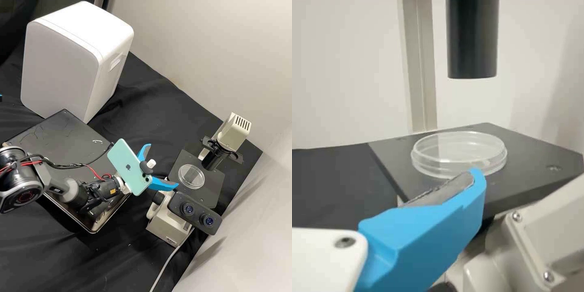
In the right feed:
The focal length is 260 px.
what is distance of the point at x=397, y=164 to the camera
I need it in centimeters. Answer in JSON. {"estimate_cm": 25.1}
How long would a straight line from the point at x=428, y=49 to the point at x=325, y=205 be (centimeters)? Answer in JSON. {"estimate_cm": 36.4}
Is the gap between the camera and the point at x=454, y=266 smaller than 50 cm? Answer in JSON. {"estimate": true}
